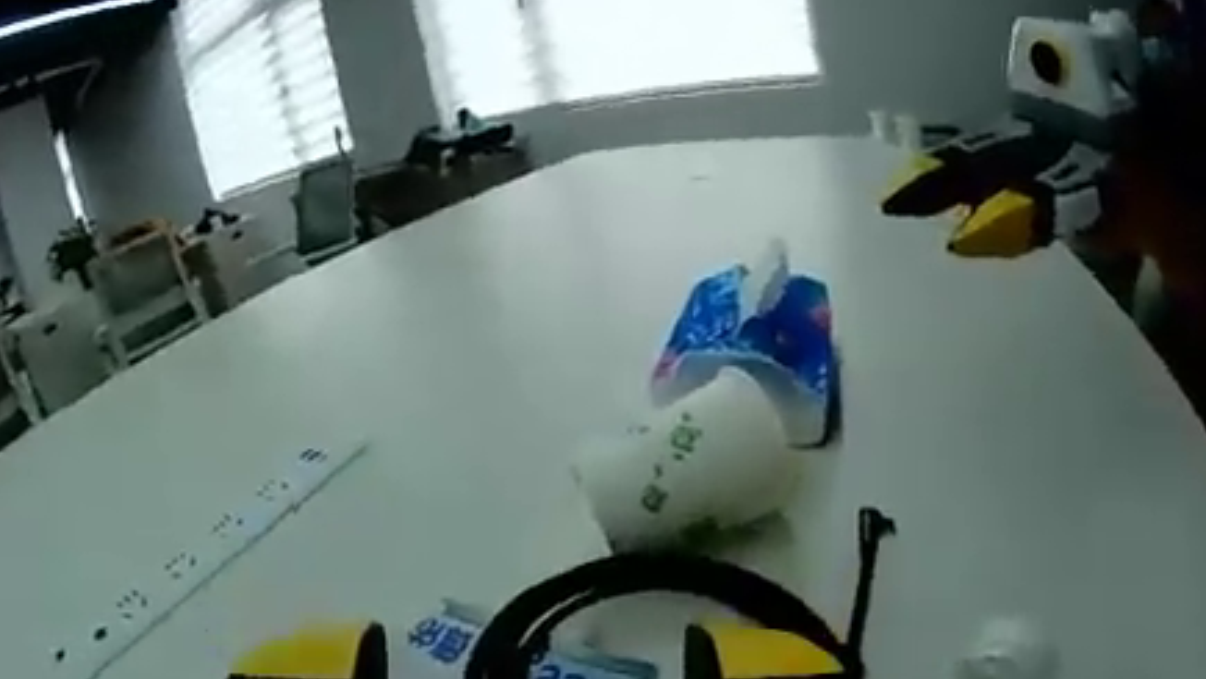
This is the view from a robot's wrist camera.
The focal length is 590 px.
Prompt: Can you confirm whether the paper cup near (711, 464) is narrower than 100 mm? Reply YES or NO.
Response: YES

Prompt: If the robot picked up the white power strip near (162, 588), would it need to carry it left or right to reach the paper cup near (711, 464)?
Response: Right

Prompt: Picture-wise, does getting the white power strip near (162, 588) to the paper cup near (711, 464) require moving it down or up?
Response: Up

